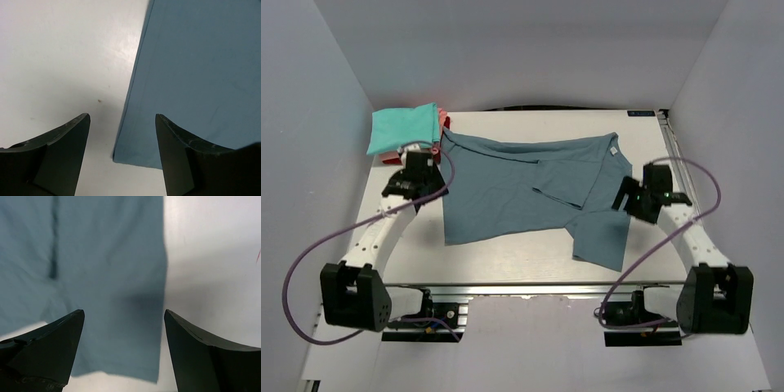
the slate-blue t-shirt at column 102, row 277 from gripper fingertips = 9 cm
